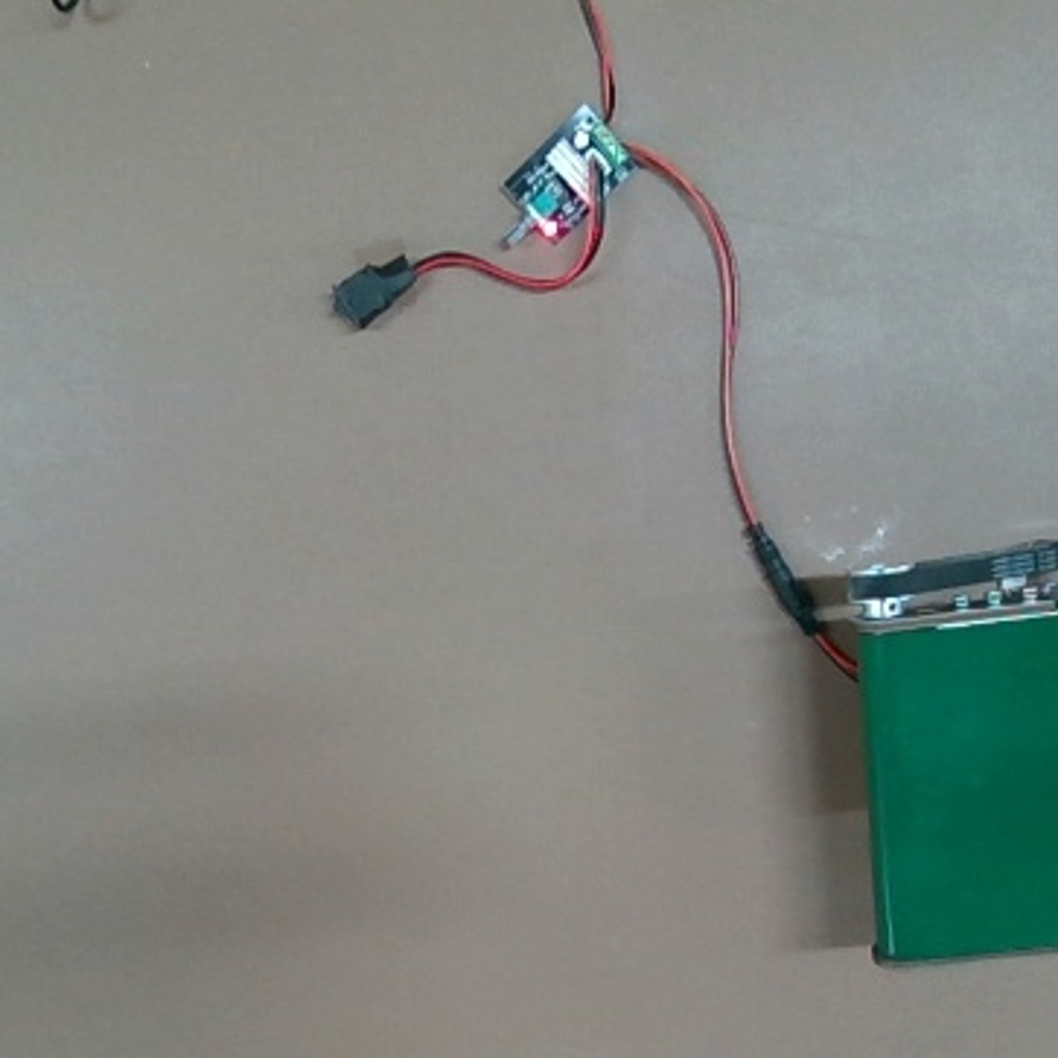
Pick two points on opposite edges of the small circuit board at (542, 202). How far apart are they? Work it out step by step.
Physical size ≈ 6.5 cm
Opposite edges: (504, 241), (611, 134)
Apparent size = √((611 − 504)² + (241 − 134)²) = 151 px
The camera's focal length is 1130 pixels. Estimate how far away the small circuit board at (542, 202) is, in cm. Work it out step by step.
Depth = focal length × physical size ÷ apparent size = 1130 × 6.5 ÷ 151 = 48.6 cm
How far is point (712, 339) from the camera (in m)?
0.520
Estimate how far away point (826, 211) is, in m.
0.508
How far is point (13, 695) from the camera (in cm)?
56.2
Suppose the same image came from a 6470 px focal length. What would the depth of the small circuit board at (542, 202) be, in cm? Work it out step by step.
Depth = focal length × physical size ÷ apparent size = 6470 × 6.5 ÷ 151 = 278.5 cm
